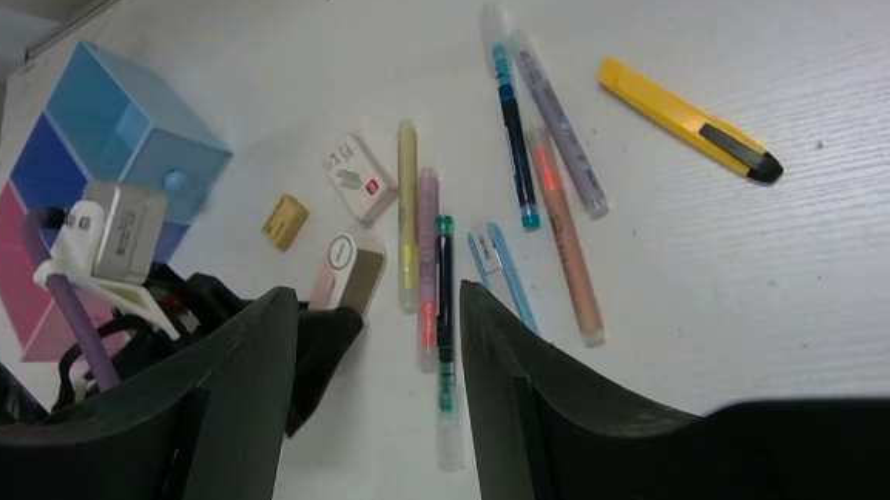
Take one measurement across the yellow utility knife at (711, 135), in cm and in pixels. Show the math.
Real size ≈ 10.0 cm
Edge pixels: (600, 70), (780, 176)
Size in pixels = √((780 − 600)² + (176 − 70)²) = 209 px
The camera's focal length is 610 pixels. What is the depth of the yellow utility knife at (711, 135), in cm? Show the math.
Distance = focal length × real size / size in pixels = 610 × 10.0 / 209 = 29.2 cm
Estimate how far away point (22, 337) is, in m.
0.485
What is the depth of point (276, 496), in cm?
40.0
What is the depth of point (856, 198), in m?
0.255
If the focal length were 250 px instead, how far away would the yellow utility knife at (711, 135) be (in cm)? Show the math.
Distance = focal length × real size / size in pixels = 250 × 10.0 / 209 = 12.0 cm
